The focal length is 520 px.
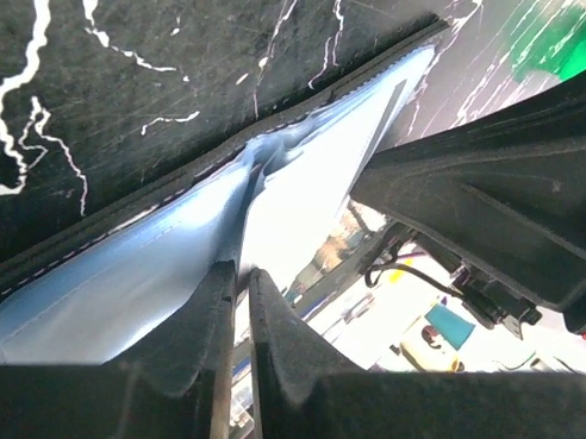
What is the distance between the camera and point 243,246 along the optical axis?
138mm

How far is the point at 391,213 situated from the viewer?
0.632 ft

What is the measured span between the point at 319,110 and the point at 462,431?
0.340ft

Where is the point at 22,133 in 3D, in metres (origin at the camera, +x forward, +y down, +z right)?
(0.065, -0.011, -0.036)

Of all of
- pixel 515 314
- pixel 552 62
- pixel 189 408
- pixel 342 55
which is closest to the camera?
pixel 189 408

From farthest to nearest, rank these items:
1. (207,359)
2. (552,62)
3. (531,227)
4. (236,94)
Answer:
(552,62), (531,227), (236,94), (207,359)

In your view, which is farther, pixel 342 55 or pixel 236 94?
pixel 342 55

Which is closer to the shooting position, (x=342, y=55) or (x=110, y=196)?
(x=110, y=196)

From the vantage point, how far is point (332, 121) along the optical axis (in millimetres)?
134

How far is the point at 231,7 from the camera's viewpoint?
0.261ft

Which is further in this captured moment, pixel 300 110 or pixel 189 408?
pixel 300 110

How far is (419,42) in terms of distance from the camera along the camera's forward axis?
0.15 metres

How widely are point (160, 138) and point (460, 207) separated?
0.12m

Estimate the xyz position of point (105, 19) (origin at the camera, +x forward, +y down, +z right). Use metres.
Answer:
(0.062, -0.025, -0.024)

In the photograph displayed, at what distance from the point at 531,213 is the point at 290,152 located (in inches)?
3.55

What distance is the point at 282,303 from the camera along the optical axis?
10.9 centimetres

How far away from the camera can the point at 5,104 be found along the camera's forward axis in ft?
0.20

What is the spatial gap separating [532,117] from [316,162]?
0.07 m

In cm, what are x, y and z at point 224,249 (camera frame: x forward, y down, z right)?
(14.1, 0.8, -1.9)

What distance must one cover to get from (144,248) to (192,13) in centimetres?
5.1

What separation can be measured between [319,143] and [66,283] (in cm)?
7.3

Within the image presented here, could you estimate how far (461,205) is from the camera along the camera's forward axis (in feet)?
0.60

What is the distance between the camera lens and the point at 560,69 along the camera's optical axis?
520 mm
